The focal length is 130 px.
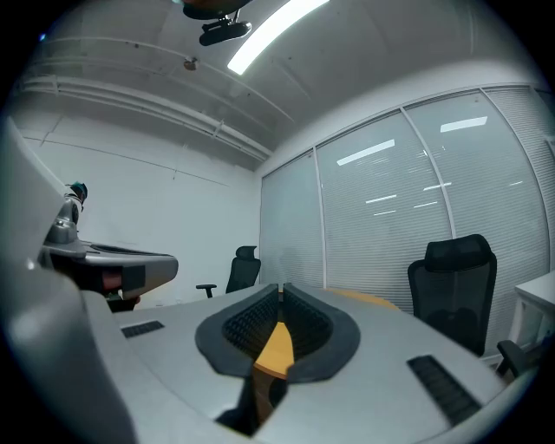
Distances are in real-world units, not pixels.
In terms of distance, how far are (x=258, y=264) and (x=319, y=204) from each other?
2.943ft

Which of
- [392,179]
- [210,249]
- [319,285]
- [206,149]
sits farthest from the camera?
[206,149]

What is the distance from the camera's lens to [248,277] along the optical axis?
1315 millimetres

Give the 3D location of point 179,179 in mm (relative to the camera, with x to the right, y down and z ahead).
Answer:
(-1400, -558, 1490)

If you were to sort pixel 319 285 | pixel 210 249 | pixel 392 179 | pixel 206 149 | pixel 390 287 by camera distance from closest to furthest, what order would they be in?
pixel 390 287
pixel 392 179
pixel 319 285
pixel 210 249
pixel 206 149

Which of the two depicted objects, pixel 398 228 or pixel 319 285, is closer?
pixel 398 228

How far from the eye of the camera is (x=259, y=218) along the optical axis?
2.057 meters

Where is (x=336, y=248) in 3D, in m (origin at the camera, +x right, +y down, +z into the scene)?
(0.501, 0.255, 1.134)

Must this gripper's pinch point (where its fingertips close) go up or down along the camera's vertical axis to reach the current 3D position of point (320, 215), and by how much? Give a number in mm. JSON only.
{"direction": "up", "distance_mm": 105}

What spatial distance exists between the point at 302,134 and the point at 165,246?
91.81 inches

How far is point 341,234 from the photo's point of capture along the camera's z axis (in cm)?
112.2

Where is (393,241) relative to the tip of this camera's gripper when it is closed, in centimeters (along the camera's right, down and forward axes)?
(84.9, 10.4, 69.8)

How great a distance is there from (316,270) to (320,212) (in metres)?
0.597

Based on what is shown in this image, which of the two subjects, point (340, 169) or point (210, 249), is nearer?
point (340, 169)

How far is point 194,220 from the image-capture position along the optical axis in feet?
5.131

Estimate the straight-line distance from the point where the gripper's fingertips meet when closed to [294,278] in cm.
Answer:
144.3

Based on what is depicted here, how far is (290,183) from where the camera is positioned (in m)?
1.709

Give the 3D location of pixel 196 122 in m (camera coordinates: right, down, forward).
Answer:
(-1.144, -1.323, 1.342)

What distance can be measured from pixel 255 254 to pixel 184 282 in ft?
3.400

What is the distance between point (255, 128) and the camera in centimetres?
227.9

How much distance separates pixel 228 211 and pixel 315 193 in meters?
1.301

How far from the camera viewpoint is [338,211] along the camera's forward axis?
3.851 ft

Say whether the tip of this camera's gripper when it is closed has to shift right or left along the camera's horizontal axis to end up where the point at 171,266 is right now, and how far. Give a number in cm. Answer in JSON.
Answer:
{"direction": "left", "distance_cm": 10.8}

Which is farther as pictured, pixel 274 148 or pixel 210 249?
pixel 274 148

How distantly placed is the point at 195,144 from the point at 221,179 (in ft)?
2.425

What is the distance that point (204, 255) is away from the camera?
1.559 meters

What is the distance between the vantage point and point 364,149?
3.445 feet
